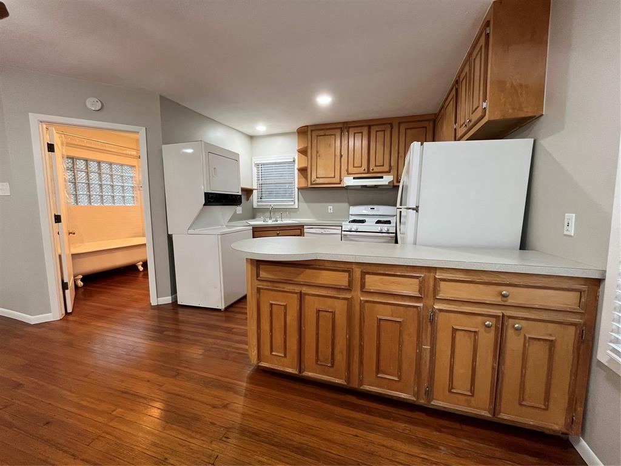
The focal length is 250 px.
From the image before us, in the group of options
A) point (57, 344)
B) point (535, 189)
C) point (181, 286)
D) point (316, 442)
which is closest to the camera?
point (316, 442)

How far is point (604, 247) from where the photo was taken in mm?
1134

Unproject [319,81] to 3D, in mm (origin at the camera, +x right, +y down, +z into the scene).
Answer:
(89, -1534, 2584)

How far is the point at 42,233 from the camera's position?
8.40ft

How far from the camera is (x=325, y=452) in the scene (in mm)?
1221

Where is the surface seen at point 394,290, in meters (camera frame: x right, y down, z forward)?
(0.47, 0.32, 1.43)

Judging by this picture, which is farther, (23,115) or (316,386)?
(23,115)

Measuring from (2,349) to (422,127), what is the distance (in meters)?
5.03

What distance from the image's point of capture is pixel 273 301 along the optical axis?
166 centimetres

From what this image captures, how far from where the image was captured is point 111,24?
1756 millimetres

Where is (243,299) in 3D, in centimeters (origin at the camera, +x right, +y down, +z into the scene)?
(-88, 87, 334)

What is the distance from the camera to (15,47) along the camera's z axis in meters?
2.00

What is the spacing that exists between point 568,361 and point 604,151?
983mm

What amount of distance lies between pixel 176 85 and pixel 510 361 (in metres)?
3.55

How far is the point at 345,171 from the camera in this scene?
12.9ft

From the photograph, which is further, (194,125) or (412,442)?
(194,125)

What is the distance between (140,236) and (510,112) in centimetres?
617

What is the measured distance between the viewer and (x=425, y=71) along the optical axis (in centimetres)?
239

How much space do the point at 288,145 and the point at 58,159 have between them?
9.80 ft

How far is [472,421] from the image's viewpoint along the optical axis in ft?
4.66

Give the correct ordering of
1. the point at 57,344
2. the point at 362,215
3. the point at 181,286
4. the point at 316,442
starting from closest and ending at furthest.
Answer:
the point at 316,442, the point at 57,344, the point at 181,286, the point at 362,215

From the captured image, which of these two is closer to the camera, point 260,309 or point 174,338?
point 260,309

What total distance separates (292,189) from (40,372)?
362 centimetres
